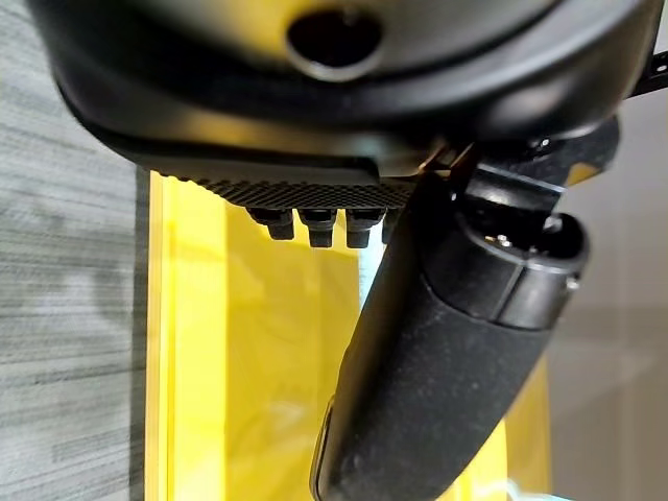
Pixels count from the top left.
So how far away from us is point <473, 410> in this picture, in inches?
3.2 inches

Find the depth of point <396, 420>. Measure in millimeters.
85 millimeters

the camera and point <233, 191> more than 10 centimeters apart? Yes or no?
No

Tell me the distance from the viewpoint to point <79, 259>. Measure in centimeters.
50.2 centimeters

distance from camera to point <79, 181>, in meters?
0.512 meters

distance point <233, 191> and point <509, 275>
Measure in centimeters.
7.0 centimeters

